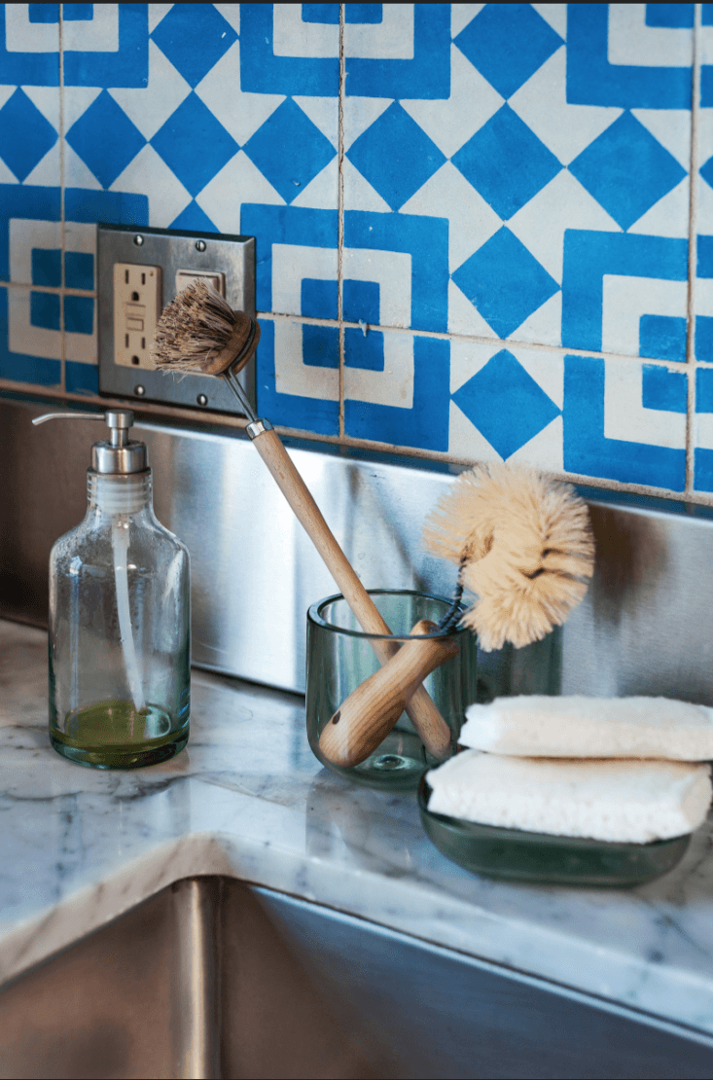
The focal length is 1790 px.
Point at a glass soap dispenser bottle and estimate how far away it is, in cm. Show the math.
Pixel: (120, 617)
Endpoints: (114, 410), (124, 766)
Size in the image = √((124 - 114)² + (766 - 410)²) = 356 px
True size ≈ 20.4 cm
Depth = focal length × true size / size in the image = 1790 × 20.4 / 356 = 102.6 cm
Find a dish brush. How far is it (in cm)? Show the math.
Pixel: (225, 355)
Endpoints: (179, 294), (448, 754)
Size in the image = √((448 - 179)² + (754 - 294)²) = 533 px
True size ≈ 29.7 cm
Depth = focal length × true size / size in the image = 1790 × 29.7 / 533 = 99.7 cm
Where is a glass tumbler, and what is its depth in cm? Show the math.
Pixel: (359, 662)
Endpoints: (370, 591), (412, 789)
Size in the image = √((412 - 370)² + (789 - 591)²) = 202 px
True size ≈ 11.1 cm
Depth = focal length × true size / size in the image = 1790 × 11.1 / 202 = 98.4 cm
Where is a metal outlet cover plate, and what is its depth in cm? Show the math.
Pixel: (171, 264)
Endpoints: (171, 229), (173, 404)
Size in the image = √((173 - 171)² + (404 - 229)²) = 175 px
True size ≈ 11.2 cm
Depth = focal length × true size / size in the image = 1790 × 11.2 / 175 = 114.6 cm
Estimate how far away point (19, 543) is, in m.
1.229
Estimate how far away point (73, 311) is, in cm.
121.2
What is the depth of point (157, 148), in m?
1.138
